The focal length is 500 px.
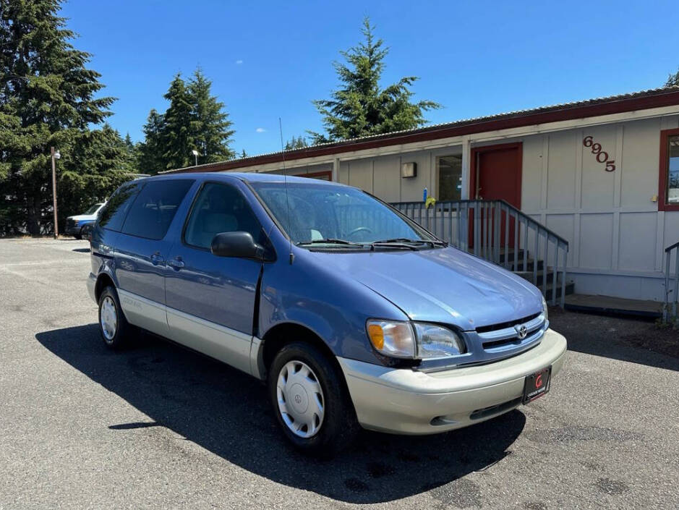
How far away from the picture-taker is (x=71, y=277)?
997 centimetres

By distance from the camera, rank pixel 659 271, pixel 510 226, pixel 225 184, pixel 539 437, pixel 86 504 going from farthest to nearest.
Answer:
1. pixel 510 226
2. pixel 659 271
3. pixel 225 184
4. pixel 539 437
5. pixel 86 504

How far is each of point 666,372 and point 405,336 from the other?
3.36 m

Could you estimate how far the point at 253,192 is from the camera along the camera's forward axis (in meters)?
3.45

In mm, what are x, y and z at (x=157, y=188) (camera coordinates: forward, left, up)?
(4452, 1630, 595)

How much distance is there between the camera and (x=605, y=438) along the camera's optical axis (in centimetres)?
313

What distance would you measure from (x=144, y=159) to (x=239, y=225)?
47333 millimetres

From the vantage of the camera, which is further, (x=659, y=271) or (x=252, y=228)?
(x=659, y=271)

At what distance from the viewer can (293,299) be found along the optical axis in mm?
2807

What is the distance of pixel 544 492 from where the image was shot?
98.4 inches

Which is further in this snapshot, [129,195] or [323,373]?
[129,195]

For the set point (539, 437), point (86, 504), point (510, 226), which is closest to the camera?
point (86, 504)

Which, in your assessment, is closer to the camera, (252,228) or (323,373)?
(323,373)

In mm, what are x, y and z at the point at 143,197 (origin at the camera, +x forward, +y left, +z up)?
(4585, 1805, 533)

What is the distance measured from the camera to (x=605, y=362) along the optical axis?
4718 mm

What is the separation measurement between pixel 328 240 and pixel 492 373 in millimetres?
1305

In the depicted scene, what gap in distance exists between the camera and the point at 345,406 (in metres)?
2.63

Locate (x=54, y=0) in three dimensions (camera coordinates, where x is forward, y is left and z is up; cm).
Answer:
(2772, 1587, 1417)

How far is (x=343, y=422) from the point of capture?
263cm

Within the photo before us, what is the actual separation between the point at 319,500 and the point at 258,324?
3.44ft

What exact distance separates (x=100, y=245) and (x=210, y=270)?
2.11 meters

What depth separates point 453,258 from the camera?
3395 mm

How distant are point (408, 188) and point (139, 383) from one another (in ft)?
26.1
